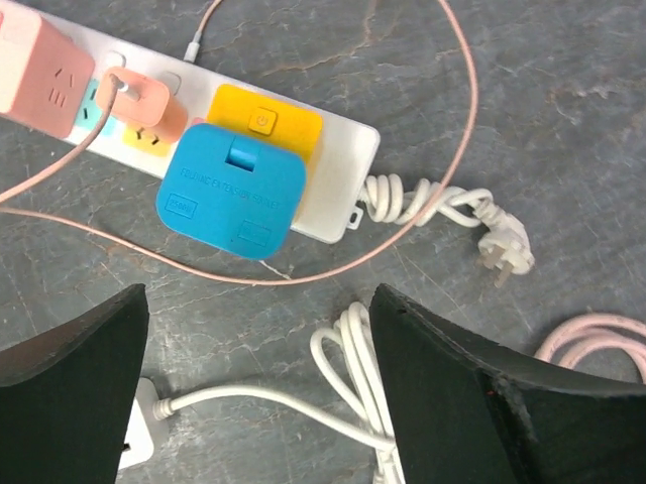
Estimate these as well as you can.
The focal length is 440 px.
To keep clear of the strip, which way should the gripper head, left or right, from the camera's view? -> Left
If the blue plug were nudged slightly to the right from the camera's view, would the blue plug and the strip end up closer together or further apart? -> Closer together
